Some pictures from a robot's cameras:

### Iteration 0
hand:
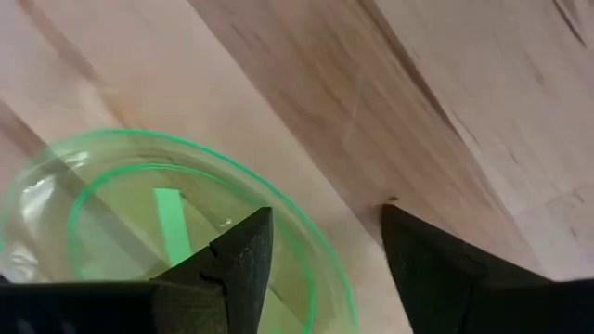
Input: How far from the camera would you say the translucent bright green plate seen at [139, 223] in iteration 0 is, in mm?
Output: 129

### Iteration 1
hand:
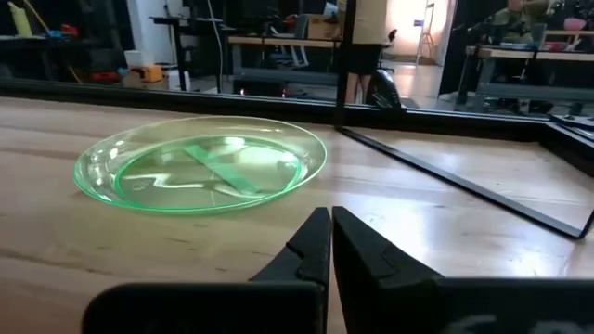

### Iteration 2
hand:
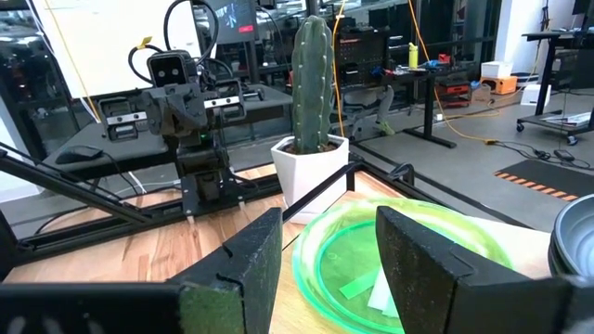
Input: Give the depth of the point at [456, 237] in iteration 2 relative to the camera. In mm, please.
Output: 249
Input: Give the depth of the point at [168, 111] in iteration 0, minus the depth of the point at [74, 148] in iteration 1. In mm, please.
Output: -131
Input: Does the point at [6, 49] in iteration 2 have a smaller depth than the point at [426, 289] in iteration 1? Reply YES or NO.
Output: NO
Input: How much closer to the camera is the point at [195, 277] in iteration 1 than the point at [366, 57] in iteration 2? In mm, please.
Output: 2255
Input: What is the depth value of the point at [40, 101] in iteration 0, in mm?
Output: 114
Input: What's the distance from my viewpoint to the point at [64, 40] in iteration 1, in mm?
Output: 2377
